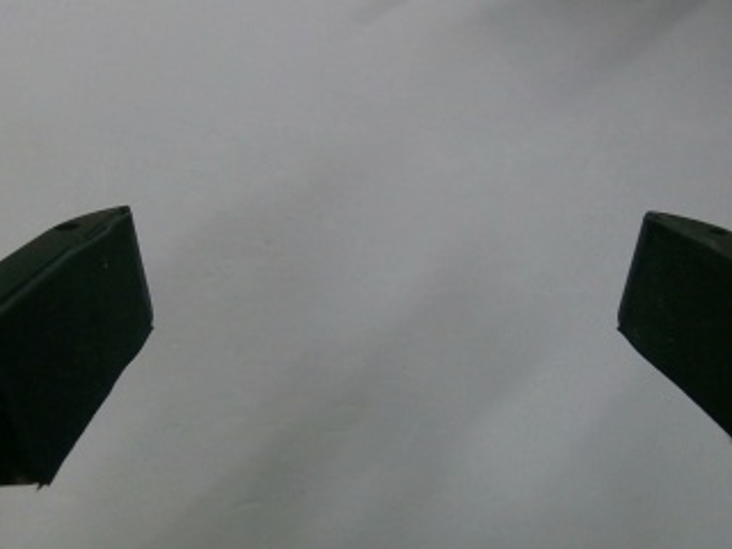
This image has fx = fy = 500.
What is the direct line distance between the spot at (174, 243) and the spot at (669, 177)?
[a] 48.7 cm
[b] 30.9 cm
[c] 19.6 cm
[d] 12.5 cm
c

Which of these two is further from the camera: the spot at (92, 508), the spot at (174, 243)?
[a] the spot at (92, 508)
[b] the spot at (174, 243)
b

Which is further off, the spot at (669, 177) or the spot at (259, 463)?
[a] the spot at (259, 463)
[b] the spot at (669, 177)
b

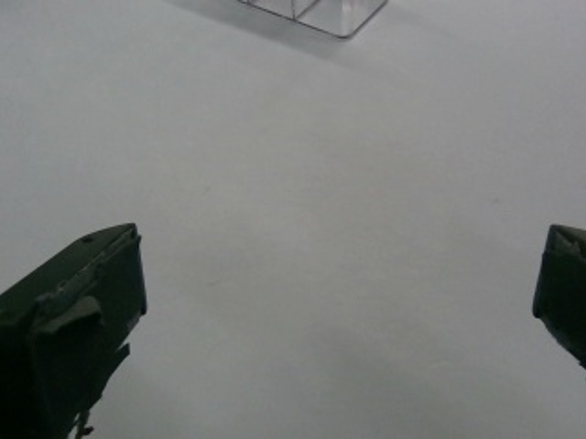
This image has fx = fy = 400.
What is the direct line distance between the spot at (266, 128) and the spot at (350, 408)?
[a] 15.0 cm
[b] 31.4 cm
a

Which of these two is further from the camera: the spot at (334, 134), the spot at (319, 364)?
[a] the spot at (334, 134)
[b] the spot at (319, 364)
a

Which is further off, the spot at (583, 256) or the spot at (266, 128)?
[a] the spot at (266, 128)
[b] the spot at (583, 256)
a

